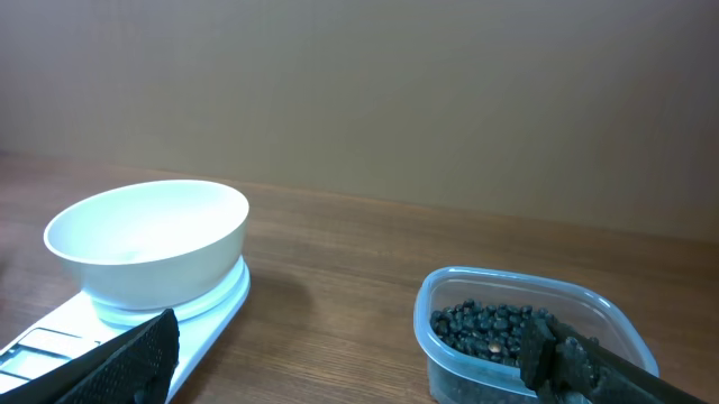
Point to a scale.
<41, 348>
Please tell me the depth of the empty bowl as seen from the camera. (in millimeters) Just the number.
394
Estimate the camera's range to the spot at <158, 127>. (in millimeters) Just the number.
686
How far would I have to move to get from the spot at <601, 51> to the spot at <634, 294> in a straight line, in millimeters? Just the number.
315
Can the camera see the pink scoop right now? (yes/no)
No
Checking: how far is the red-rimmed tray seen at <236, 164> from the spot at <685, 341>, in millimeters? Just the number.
Not in frame
